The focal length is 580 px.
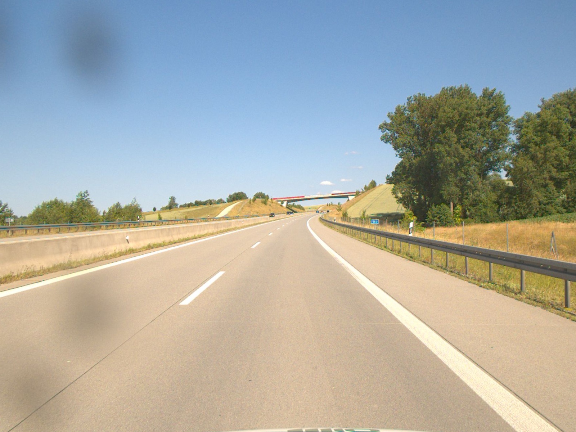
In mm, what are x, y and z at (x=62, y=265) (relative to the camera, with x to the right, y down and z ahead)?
(-6209, 1313, 16210)

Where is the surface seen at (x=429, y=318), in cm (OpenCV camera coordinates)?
(216, 149, 883)

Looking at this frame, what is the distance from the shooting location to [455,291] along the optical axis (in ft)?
39.8

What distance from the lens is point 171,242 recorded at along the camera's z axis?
30.8m

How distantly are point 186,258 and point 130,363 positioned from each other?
14.8 metres

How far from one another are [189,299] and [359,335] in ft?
13.6

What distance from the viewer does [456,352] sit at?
21.7 feet

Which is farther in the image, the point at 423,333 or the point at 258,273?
the point at 258,273

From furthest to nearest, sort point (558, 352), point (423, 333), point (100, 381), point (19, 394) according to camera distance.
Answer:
1. point (423, 333)
2. point (558, 352)
3. point (100, 381)
4. point (19, 394)

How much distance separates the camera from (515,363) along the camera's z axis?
20.0 ft

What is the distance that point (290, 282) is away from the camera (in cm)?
1354

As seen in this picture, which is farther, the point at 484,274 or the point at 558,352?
the point at 484,274

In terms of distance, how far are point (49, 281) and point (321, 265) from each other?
8.12 meters

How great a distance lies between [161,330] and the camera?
774 centimetres

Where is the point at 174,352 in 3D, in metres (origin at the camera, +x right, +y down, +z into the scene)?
(-1.27, 1.46, 6.57)

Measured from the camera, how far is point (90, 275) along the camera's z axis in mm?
14943

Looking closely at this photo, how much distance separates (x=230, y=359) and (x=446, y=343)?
2.64 metres

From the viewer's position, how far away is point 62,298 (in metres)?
10.8

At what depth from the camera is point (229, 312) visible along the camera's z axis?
9.27 m

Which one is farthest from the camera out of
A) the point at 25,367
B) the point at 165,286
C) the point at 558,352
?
the point at 165,286

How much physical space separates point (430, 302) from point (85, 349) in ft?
20.3

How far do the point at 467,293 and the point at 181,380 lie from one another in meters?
7.84
